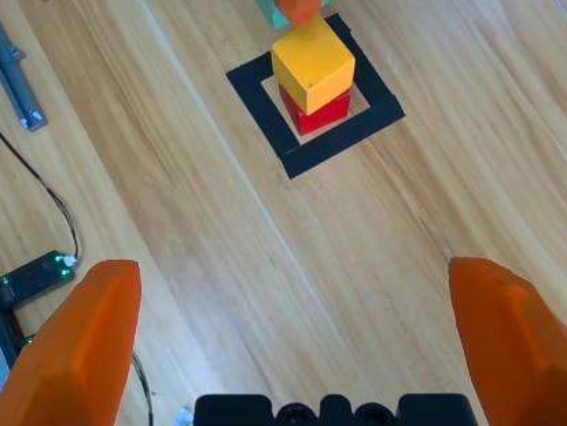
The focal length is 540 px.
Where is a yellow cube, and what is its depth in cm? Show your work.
Pixel: (312, 63)
Edges: (291, 32), (335, 98)
Apparent span = √((335 − 291)² + (98 − 32)²) = 79 px
Real span ≈ 5.2 cm
Depth = focal length × real span ÷ apparent span = 540 × 5.2 ÷ 79 = 35.5 cm
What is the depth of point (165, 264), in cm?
40.4
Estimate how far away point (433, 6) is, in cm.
43.0
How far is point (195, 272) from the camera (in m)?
0.402
